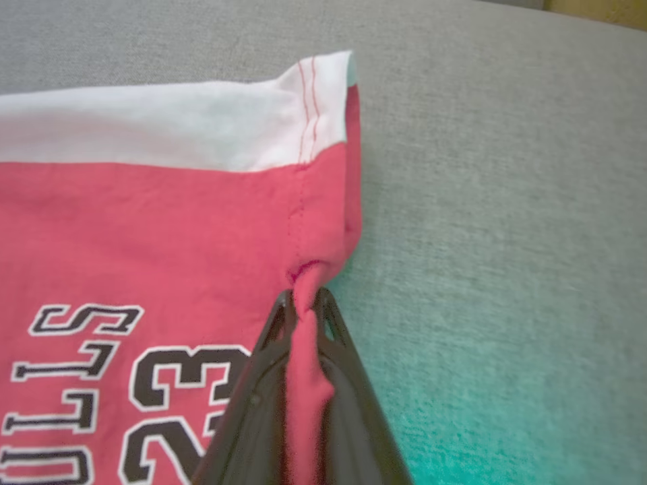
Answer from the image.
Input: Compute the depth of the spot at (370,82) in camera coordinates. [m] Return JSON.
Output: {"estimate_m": 0.174}
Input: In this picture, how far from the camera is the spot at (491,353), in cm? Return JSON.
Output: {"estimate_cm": 12.9}
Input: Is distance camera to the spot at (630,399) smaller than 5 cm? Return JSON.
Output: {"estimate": false}
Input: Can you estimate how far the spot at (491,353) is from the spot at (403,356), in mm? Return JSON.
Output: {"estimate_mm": 33}
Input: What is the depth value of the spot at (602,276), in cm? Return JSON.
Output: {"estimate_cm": 14.7}
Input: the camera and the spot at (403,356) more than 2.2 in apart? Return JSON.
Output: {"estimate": true}
